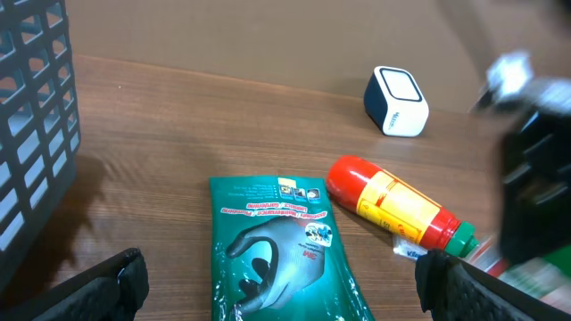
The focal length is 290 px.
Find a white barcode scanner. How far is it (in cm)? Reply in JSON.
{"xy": [395, 102], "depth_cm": 50.6}
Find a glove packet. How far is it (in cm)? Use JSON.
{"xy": [284, 280], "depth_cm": 24.3}
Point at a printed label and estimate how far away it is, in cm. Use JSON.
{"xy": [393, 205], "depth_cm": 29.6}
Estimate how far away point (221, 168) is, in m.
0.37
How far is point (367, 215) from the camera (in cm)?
31.8
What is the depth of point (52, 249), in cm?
24.3
